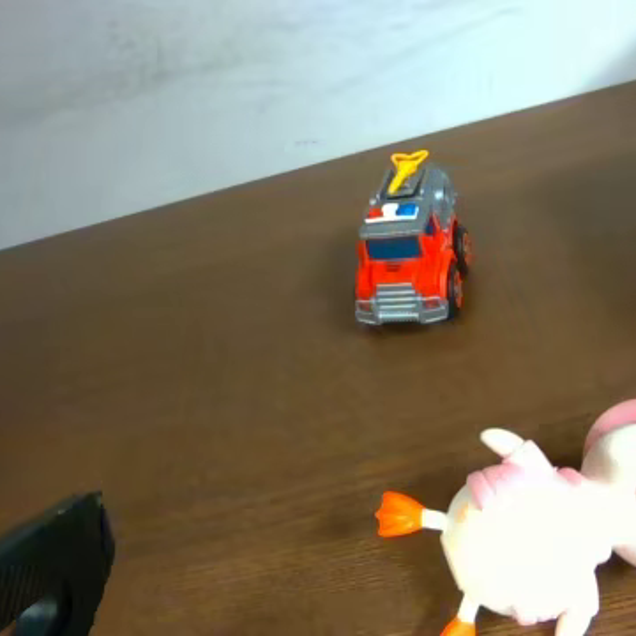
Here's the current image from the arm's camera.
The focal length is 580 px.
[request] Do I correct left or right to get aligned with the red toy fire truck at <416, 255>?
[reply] right
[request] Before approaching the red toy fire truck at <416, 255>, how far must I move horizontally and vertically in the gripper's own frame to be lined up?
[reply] 0.7 in right, 1.5 in down
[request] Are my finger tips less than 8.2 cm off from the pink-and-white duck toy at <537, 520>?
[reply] nope
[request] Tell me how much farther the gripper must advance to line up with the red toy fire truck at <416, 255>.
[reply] 9.3 in
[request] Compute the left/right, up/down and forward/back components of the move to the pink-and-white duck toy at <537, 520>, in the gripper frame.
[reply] 2.0 in right, 2.9 in down, 2.8 in forward
